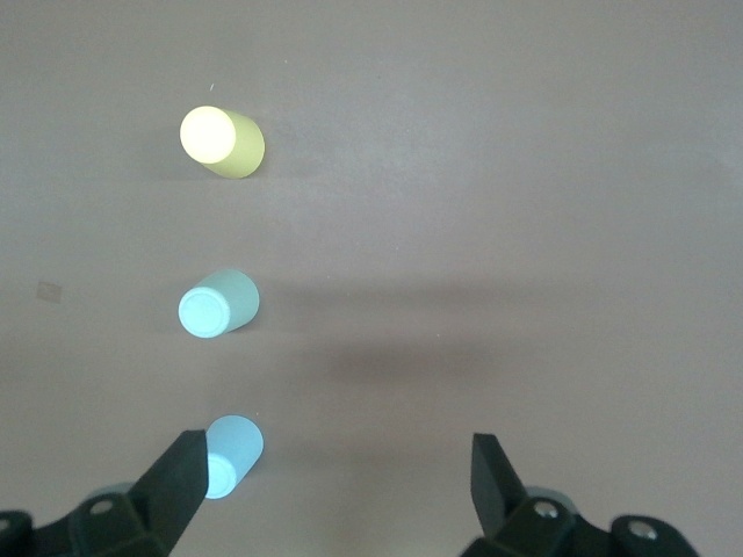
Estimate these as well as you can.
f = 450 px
[request] Compute the lateral displacement of the cup seen at (233, 435) from the center of the fingertips. Round it.
[reply] left: 16 centimetres
[request] If the hand keeps moving straight where it points, how far until the fingertips are level with the cup seen at (233, 435)? Round it.
[reply] 37 centimetres
